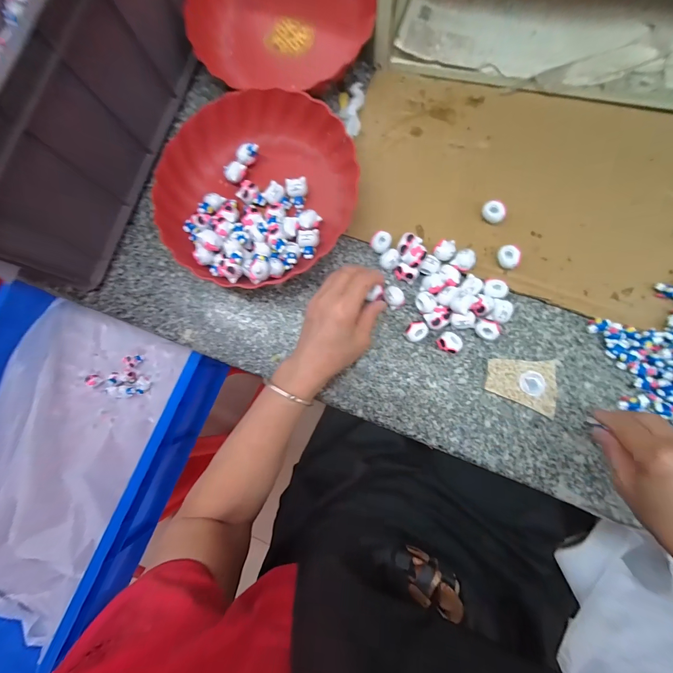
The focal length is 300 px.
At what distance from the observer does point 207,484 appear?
30.8cm

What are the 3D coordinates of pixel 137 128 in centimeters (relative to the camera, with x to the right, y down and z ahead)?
(-26.0, -27.1, 39.7)

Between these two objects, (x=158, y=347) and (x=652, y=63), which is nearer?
(x=652, y=63)

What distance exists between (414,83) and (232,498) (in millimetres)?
550

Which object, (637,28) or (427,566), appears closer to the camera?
(427,566)

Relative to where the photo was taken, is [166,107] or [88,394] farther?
[88,394]

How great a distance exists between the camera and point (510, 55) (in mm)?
383

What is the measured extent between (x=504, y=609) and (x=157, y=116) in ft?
2.510

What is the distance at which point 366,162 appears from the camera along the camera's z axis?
0.392 meters

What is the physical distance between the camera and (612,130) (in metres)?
0.360

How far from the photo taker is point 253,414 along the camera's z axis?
327 millimetres

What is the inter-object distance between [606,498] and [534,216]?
1.037ft

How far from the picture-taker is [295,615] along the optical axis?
201 mm

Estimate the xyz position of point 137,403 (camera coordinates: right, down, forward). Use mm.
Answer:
(-390, 131, 595)

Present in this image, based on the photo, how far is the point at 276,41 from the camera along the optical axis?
0.424m

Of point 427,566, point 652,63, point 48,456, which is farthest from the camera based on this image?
point 48,456

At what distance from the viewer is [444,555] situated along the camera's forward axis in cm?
37.8

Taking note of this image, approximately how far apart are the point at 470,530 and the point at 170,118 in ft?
2.298

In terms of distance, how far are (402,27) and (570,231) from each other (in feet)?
1.086

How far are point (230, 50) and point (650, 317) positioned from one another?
2.054 feet

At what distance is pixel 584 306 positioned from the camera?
0.338 m

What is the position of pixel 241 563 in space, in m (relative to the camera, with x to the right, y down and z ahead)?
(-0.098, 0.234, 0.314)

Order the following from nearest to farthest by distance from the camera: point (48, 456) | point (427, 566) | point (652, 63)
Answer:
point (427, 566), point (652, 63), point (48, 456)
